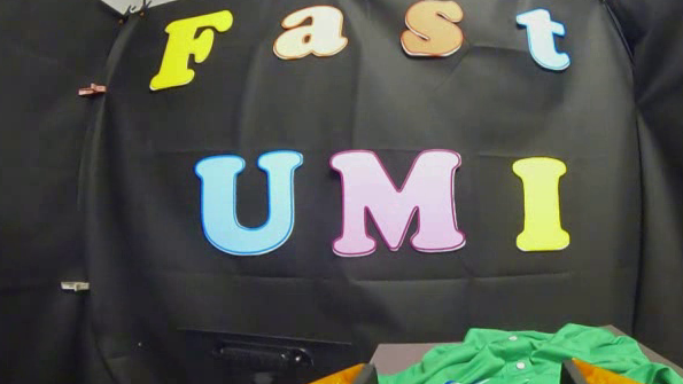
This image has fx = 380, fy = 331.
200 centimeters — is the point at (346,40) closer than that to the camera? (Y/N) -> Y
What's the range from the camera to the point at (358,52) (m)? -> Roughly 1.082 meters.
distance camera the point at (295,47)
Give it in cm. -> 111.5 centimeters, roughly.
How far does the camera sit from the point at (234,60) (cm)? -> 113.1 centimeters from the camera.
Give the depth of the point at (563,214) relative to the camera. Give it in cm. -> Approximately 89.2 centimeters.
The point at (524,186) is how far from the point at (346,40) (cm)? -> About 74.1 centimeters, straight-line.
